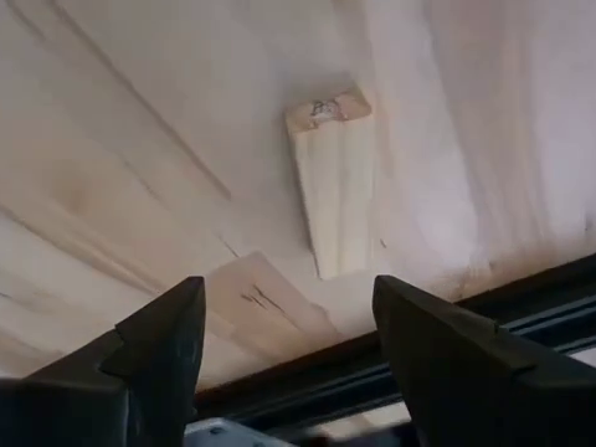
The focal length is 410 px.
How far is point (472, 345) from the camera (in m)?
0.067
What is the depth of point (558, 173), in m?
0.160
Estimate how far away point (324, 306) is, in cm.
21.4
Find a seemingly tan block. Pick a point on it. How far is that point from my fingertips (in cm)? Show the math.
Where the fingertips would meet: pixel (298, 293), depth ≈ 10.9 cm
Seemingly tan block: pixel (335, 184), depth ≈ 13.4 cm
Forward = object depth - fingertip depth = 13.4 - 10.9 = 2.5 cm
Right of the fingertips ≈ 1.5 cm
Down from the fingertips ≈ -3.2 cm
Distance = √(forward² + right² + down²) = √(2.5² + 1.5² + (-3.2)²) = 4.3 cm
